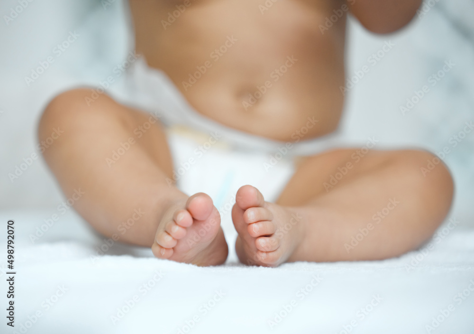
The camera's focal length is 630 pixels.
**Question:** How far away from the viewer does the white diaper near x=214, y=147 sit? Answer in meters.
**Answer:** ~0.577 m

